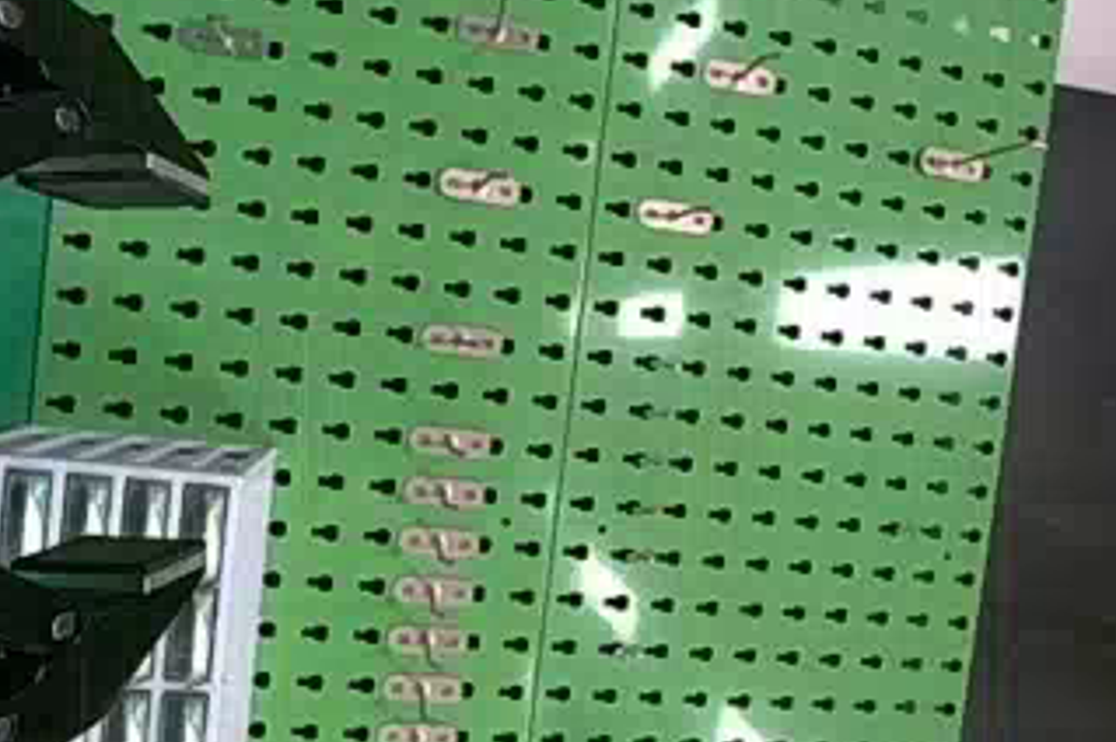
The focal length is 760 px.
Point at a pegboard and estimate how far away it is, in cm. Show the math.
Location: (711, 372)
Edges: (43, 363), (1009, 363)
Span in the image = 1009 − 43 = 966 px
Actual span ≈ 99.8 cm
Distance = focal length × actual span ÷ span in the image = 760 × 99.8 ÷ 966 = 78.5 cm
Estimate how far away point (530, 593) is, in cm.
77.2
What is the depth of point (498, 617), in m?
0.76
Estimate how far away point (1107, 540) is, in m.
0.94
